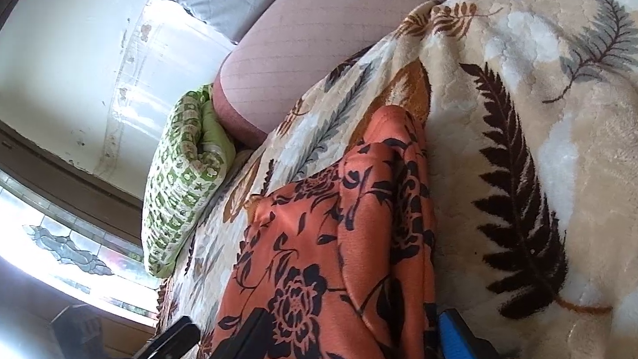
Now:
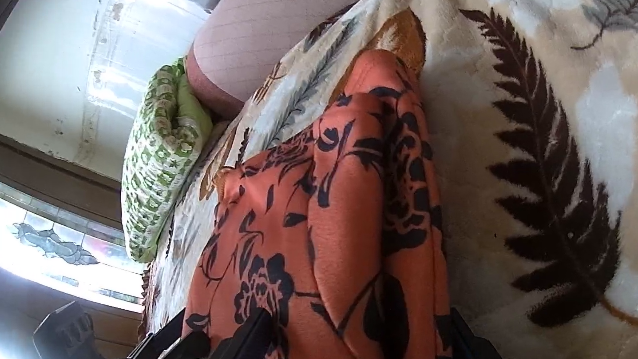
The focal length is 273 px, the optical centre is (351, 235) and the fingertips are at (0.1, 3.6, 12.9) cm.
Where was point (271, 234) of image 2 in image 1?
[305, 250]
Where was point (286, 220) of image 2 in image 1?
[319, 239]
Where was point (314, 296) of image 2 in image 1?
[342, 290]
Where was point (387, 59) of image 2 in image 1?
[398, 115]
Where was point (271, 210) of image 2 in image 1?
[303, 232]
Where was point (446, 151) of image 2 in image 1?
[442, 189]
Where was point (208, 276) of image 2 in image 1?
[242, 285]
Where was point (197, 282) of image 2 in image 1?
[231, 290]
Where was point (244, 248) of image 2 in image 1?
[280, 262]
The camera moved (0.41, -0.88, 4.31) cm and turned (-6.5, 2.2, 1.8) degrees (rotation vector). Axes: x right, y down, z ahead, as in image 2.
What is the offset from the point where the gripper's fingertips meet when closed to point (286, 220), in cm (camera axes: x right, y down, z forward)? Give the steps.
Match in image 1: (319, 239)
Lens distortion: small
With the camera's turn undone = (319, 239) rotated by (6.5, -2.2, -1.8) degrees = (308, 209)
Disparity in x = 308 - 286 = 22 px
Pixels from centre = 308 - 351 = -43 px
Depth = (focal length * move right - pixels from centre * move ahead) / disparity = (273 * 0.41 - (-43) * 4.31) / 22 = (111.93 - (-185.33)) / 22 = 297.26 / 22 = 13.5 cm
Right of the camera = (x - centre x) * depth / focal length = (286 - 351) * 13.5 / 273 = -3.2 cm
Down from the camera = (y - centre y) * depth / focal length = (220 - 235) * 13.5 / 273 = -0.7 cm
From the fingertips = (right, down, depth) - fingertips = (-3.2, -0.7, 13.5) - (0.1, 3.6, 12.9) = (-3.3, -4.3, 0.6) cm
Between the fingers? no
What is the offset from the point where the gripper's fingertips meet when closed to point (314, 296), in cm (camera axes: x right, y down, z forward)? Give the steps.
Match in image 1: (342, 290)
Lens distortion: small
With the camera's turn undone = (342, 290) rotated by (6.5, -2.2, -1.8) degrees = (333, 259)
Disparity in y = 259 - 296 = -37 px
Pixels from centre = 259 - 235 = 24 px
Depth = (focal length * move down - pixels from centre * move ahead) / disparity = (273 * (-0.88) - 24 * 4.31) / (-37) = (-240.24 - 103.44) / (-37) = -343.68 / (-37) = 9.3 cm
Right of the camera = (x - centre x) * depth / focal length = (314 - 351) * 9.3 / 273 = -1.3 cm
Down from the camera = (y - centre y) * depth / focal length = (296 - 235) * 9.3 / 273 = 2.1 cm
From the fingertips = (right, down, depth) - fingertips = (-1.3, 2.1, 9.3) - (0.1, 3.6, 12.9) = (-1.4, -1.5, -3.6) cm
Between the fingers? no
